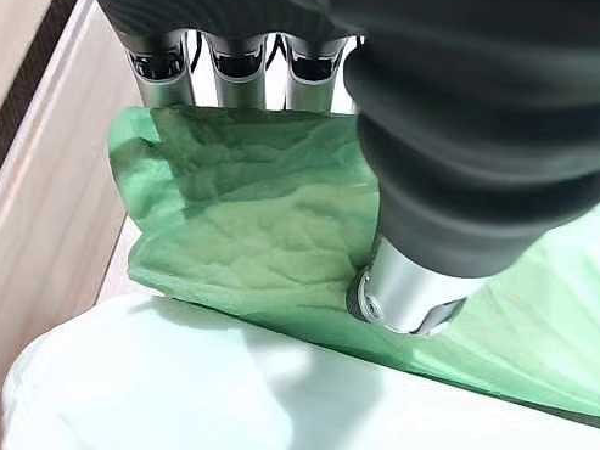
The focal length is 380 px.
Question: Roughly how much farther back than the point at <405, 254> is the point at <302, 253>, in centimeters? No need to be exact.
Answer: 3cm.

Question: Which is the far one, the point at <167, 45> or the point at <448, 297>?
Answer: The point at <167, 45>.

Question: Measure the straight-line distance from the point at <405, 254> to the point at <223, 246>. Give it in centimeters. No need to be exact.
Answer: 5cm.

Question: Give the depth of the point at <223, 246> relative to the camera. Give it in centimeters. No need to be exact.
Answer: 11cm.

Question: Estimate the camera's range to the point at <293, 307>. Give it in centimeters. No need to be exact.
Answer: 11cm.

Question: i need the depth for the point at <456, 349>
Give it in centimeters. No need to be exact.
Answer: 11cm.

